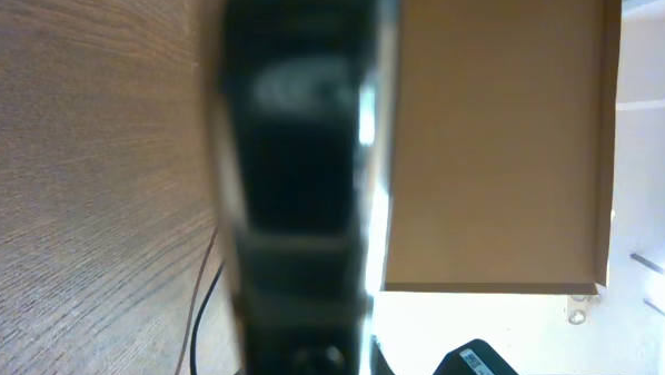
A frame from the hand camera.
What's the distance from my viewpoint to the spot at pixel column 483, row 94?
0.830 meters.
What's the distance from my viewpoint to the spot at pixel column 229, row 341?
0.372 meters.
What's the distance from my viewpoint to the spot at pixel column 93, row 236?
0.196 meters.
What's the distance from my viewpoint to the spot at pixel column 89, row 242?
0.193 meters.
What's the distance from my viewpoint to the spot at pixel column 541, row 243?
0.927 meters.
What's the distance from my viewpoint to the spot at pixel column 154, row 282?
0.250 meters.
